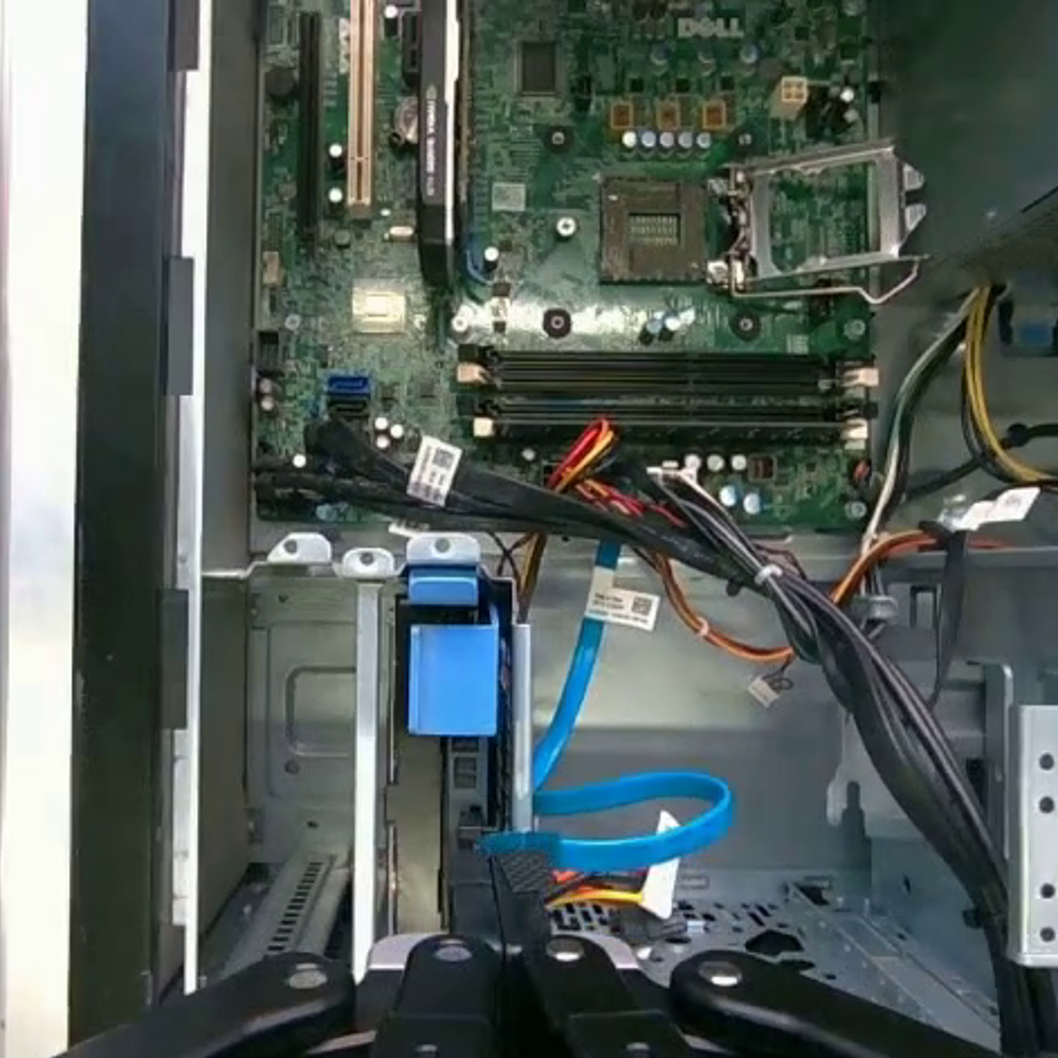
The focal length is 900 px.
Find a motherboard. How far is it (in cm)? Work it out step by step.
Position in the image: (553, 214)
Endpoints: (259, 249), (874, 266)
Size in the image = sqrt((874 - 259)^2 + (266 - 249)^2) = 615 px
Real size: about 23.7 cm
Depth = focal length * real size / size in the image = 900 * 23.7 / 615 = 34.7 cm
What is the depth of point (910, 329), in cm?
36.1
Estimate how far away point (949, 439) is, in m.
0.361
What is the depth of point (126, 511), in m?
0.197
